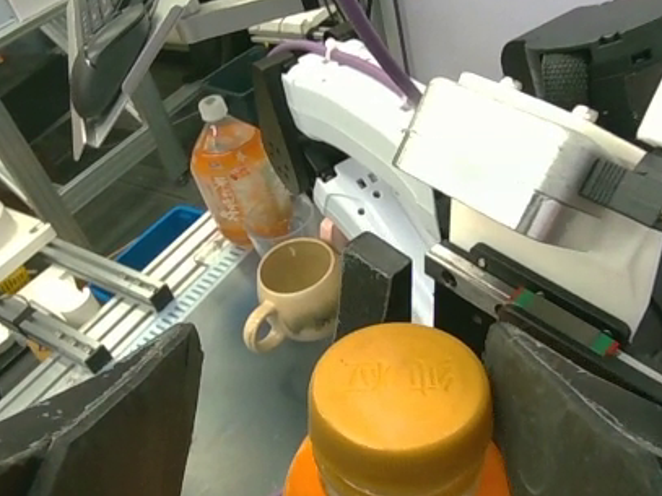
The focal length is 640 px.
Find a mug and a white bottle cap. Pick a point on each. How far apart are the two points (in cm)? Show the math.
Mug: at (300, 274), depth ≈ 70.3 cm
White bottle cap: at (213, 111), depth ≈ 75.0 cm
Difference across the image ≈ 21.7 cm
Depth difference = 75.0 - 70.3 = 4.7 cm
Straight-line distance = √(difference across the image² + depth difference²) = √(21.7² + 4.7²) = 22.2 cm
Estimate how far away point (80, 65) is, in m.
0.516
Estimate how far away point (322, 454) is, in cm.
13.3
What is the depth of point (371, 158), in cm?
39.4
